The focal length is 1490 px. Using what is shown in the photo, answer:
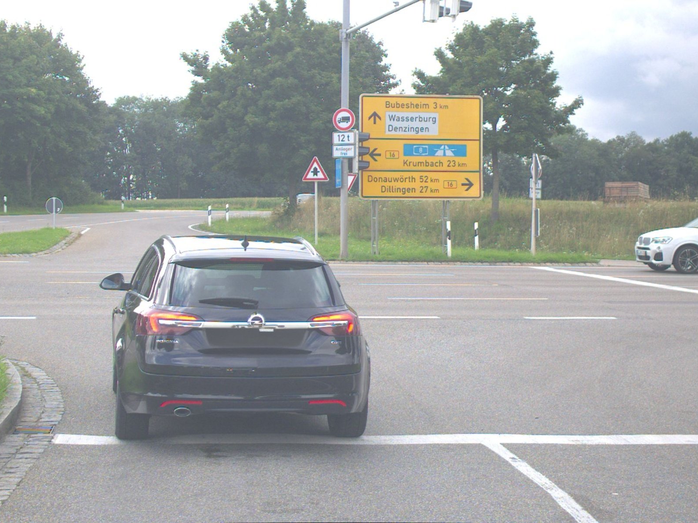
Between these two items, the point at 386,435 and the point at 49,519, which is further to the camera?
the point at 386,435

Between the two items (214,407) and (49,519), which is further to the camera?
(214,407)

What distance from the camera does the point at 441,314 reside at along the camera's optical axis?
23.4m

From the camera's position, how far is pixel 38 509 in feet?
26.8

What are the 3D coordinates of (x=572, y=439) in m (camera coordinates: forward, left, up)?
(11.32, -1.69, -1.33)

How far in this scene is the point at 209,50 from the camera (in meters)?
71.3

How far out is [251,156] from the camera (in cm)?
6860

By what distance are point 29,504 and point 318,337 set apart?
2461mm

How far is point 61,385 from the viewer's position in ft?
46.5

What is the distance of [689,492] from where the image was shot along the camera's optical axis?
30.0 ft

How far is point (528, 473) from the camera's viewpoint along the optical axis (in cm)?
954

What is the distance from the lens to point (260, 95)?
68.5m

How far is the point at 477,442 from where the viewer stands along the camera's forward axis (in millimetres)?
11067

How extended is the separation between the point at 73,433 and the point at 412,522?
401 centimetres

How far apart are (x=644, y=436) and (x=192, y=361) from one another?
3.79 m

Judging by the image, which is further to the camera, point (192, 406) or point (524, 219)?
point (524, 219)

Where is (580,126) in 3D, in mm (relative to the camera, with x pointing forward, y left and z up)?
(58818, -9117, 5293)

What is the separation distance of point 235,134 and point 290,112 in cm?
314

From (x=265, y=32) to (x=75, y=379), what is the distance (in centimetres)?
5813

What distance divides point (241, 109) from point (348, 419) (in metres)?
59.3

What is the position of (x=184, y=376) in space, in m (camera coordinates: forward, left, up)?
(9.77, 1.08, -0.75)

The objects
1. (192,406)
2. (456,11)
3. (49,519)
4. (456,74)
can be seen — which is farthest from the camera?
(456,74)

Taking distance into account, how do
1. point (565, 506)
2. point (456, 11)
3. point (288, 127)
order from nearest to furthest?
point (565, 506) < point (456, 11) < point (288, 127)
